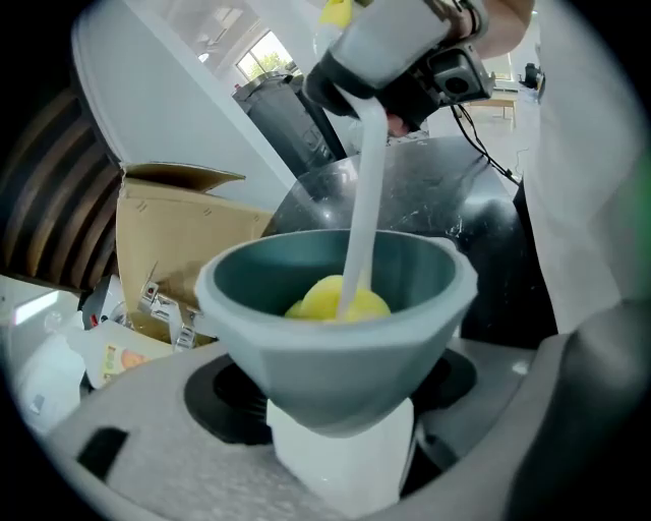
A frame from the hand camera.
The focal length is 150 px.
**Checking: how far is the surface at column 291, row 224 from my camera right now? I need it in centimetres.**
34.1 centimetres

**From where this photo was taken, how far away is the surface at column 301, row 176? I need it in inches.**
18.8 inches

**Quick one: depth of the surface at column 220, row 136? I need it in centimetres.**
49.4 centimetres

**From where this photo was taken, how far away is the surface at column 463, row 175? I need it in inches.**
7.1 inches

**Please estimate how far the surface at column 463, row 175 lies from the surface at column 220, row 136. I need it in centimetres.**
87.7 centimetres

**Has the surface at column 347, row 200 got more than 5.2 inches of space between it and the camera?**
yep

